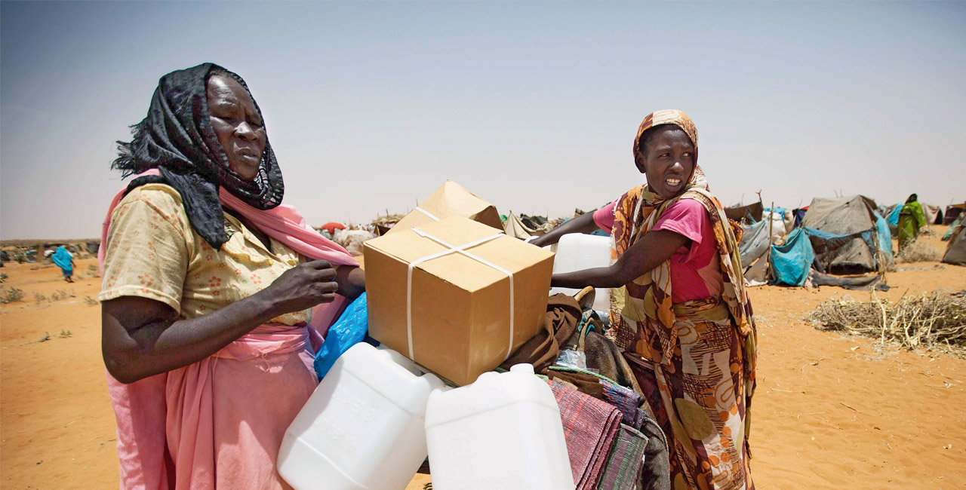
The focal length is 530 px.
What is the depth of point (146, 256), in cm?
82.8
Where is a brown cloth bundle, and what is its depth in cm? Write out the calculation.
Position in the image: (549, 335)
Edge pixels: (508, 369), (576, 300)
Apparent span = √((576 − 508)² + (369 − 300)²) = 97 px
True span ≈ 20.4 cm
Distance from the camera = focal length × true span / apparent span = 530 × 20.4 / 97 = 111.5 cm
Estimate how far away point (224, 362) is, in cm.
95.2
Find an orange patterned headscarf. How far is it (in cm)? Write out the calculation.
Position in the image: (659, 278)
Edge pixels: (666, 110), (669, 361)
Apparent span = √((669 − 666)² + (361 − 110)²) = 251 px
True span ≈ 60.9 cm
Distance from the camera = focal length × true span / apparent span = 530 × 60.9 / 251 = 128.6 cm
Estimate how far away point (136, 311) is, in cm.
82.4
